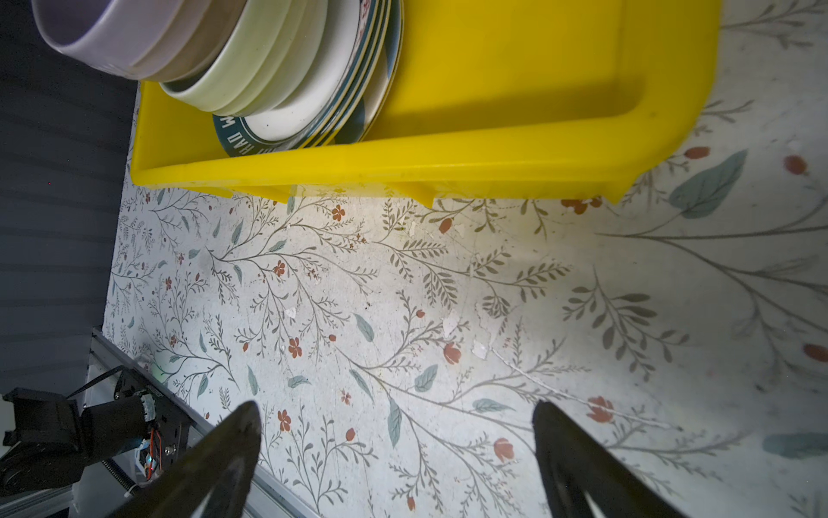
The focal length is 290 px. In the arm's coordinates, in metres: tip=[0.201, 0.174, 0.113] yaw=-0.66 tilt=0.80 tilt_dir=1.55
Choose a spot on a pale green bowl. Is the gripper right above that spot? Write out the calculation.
Pale green bowl: pixel (251, 67)
Spot straight below the gripper: (482, 361)
Error right in the picture ≈ -0.109 m
Error up in the picture ≈ 0.171 m
Picture right, in the arm's axes = (cos(yaw), sin(yaw)) = (cos(-0.66), sin(-0.66)) = (0.790, -0.613)
Picture up, in the arm's axes = (-sin(yaw), cos(yaw)) = (0.613, 0.790)
Move = error right × picture right + error up × picture up = -0.109 × (0.790, -0.613) + 0.171 × (0.613, 0.790) = (0.019, 0.202) m
New position = tip + move = (0.201, 0.174) + (0.019, 0.202) = (0.220, 0.376) m
Distance to move = √(0.019² + 0.202²) = 0.203 m
Lined up (within 0.02 m)? 0.203 ≥ 0.02, so no
